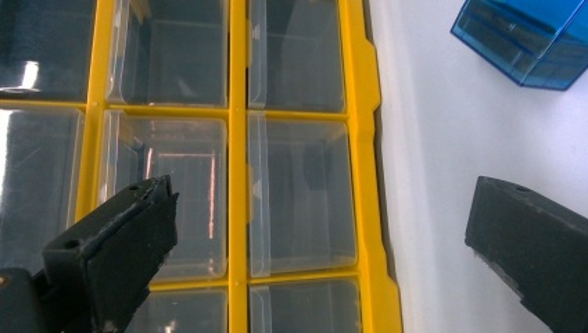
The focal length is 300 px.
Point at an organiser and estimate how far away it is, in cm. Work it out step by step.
Pixel: (301, 225)
Edges: (301, 120), (303, 269)
Size in pixels = √((303 − 301)² + (269 − 120)²) = 149 px
True size ≈ 11.1 cm
Depth = focal length × true size / size in pixels = 300 × 11.1 / 149 = 22.3 cm
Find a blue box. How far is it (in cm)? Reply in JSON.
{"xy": [527, 33], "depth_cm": 10.3}
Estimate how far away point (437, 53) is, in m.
0.178
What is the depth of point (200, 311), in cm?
19.6
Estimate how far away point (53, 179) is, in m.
0.189
